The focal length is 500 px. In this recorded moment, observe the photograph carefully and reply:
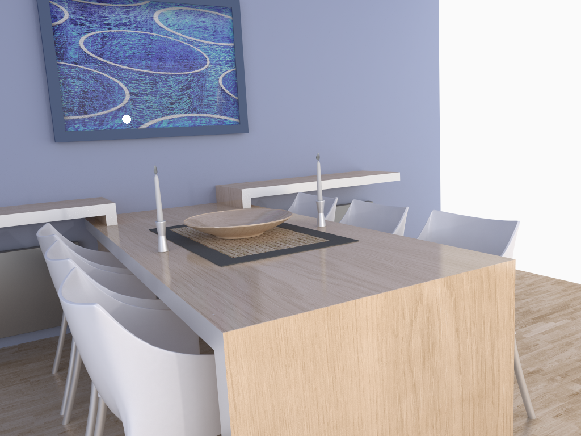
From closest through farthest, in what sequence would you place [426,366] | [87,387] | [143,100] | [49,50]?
[426,366], [87,387], [49,50], [143,100]

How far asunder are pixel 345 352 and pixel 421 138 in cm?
346

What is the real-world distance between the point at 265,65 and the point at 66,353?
2314 millimetres

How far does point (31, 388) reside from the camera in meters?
2.48

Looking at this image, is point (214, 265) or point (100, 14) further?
point (100, 14)

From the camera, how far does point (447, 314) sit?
1.48 metres

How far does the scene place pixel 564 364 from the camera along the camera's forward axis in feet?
7.88

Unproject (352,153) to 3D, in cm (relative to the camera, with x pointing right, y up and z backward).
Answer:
(51, 53, -411)

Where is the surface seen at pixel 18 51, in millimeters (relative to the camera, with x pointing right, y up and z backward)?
(-1561, 955, -2887)

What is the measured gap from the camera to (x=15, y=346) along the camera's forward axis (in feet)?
9.91

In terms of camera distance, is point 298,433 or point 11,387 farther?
point 11,387

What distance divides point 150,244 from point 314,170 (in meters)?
1.99

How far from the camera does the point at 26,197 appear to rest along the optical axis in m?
2.99

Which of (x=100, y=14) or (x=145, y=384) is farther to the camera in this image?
(x=100, y=14)

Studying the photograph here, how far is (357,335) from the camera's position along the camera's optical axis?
1.33m

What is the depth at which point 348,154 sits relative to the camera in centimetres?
409

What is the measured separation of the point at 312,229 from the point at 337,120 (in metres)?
1.90

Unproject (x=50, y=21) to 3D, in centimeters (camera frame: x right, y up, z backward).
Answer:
(-138, 113, -289)

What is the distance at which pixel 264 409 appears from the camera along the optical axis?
1210 millimetres

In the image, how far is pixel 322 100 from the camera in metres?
3.91

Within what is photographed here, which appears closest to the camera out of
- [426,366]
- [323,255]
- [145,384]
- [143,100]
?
[145,384]

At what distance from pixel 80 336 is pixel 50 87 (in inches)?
85.2

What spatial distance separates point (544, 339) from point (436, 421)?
1508mm
